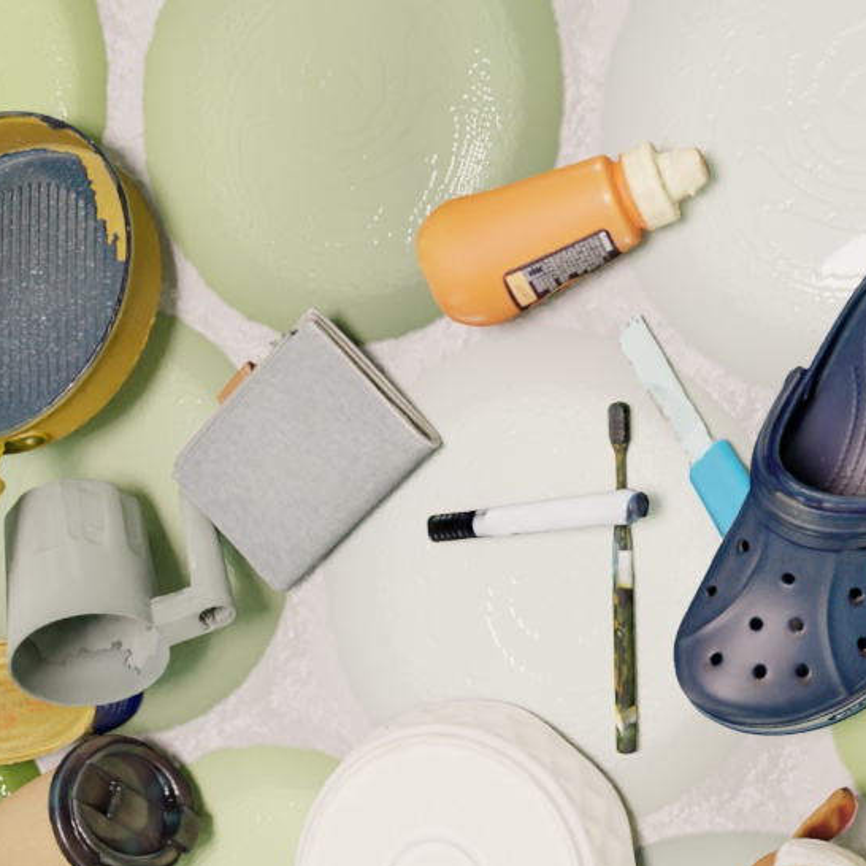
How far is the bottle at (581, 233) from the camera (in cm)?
72.9
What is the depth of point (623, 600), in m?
0.75
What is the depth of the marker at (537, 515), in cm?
76.0
